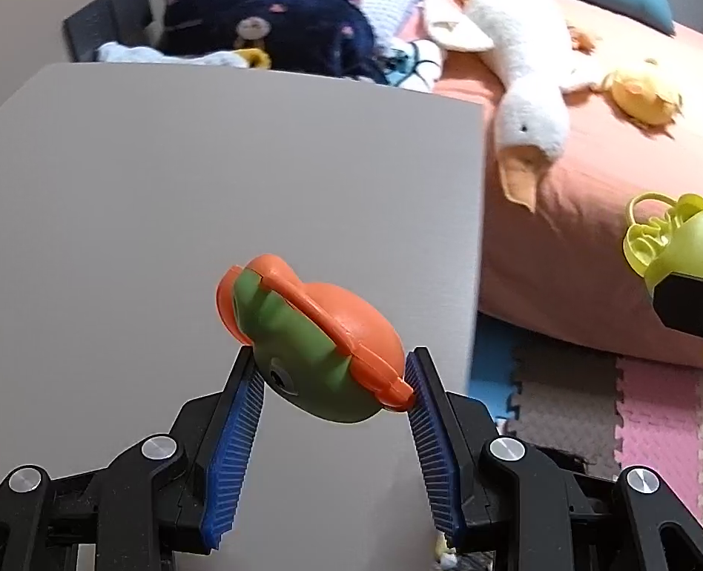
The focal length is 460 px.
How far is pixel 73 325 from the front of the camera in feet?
0.745

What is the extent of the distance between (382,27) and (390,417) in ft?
2.500

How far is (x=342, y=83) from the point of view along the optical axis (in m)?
0.374

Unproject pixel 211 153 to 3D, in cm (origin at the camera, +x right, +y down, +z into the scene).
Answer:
(-10.2, -9.6, 31.4)

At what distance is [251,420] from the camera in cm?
9.8

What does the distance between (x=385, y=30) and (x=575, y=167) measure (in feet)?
1.444

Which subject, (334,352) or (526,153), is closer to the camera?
(334,352)

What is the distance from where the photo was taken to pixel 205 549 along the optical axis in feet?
0.207

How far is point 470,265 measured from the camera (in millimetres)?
266

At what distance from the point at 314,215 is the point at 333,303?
188 mm

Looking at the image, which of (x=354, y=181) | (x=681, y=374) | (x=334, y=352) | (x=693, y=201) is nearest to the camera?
(x=334, y=352)

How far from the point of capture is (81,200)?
283 mm

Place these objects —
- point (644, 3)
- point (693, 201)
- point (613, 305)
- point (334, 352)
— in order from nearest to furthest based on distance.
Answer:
1. point (334, 352)
2. point (693, 201)
3. point (613, 305)
4. point (644, 3)

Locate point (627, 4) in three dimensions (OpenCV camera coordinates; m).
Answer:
(1.137, -1.114, 1.342)

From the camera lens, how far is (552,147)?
2.271ft

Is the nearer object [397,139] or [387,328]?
[387,328]

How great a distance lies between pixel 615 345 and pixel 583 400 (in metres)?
0.156

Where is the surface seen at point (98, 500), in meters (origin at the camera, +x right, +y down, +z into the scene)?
(-0.042, 0.037, 0.063)

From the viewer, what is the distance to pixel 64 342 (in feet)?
0.724

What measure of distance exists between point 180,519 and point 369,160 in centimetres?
28.5

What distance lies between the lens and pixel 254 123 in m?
0.337

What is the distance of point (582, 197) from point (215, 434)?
0.836 meters

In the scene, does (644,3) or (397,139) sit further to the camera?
(644,3)
